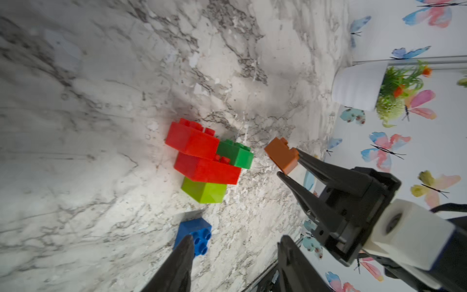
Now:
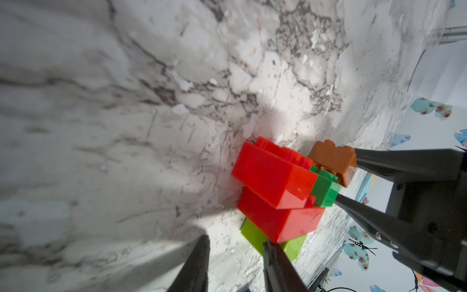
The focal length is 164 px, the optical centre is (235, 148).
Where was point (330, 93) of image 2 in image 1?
[254, 65]
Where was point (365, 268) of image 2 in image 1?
[320, 257]
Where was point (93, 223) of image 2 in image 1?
[91, 72]
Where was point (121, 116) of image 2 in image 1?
[115, 14]
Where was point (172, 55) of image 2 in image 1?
out of view
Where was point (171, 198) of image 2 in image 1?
[140, 83]
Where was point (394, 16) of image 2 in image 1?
[298, 31]
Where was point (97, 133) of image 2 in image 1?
[102, 18]
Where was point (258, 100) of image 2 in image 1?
[198, 44]
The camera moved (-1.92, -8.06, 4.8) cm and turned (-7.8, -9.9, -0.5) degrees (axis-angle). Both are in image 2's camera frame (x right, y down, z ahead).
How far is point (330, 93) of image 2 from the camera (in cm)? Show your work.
Same point in image 1: (254, 65)
Lens distortion: small, but non-square pixels can throw off triangulation
Estimated depth ≈ 13.4 cm
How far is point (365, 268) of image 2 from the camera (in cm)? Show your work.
Same point in image 1: (320, 257)
Lens distortion: small, but non-square pixels can throw off triangulation
Estimated depth ≈ 64.7 cm
